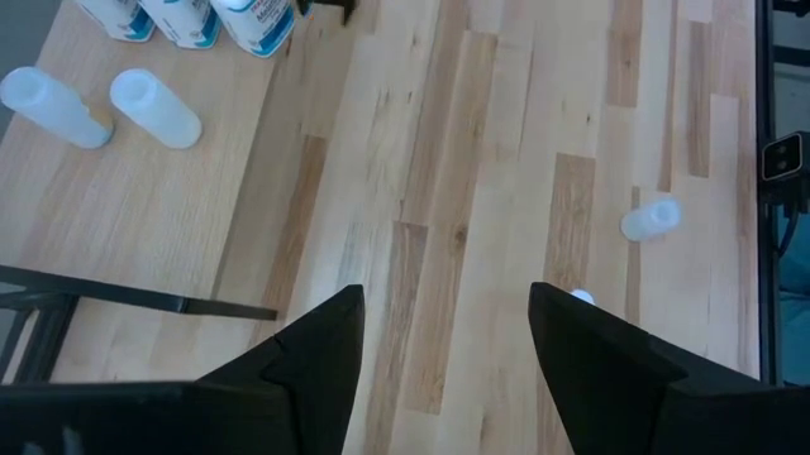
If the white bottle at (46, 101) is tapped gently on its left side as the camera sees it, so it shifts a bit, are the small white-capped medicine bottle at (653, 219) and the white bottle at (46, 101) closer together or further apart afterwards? Closer together
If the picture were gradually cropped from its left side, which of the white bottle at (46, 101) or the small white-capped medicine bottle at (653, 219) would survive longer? The small white-capped medicine bottle
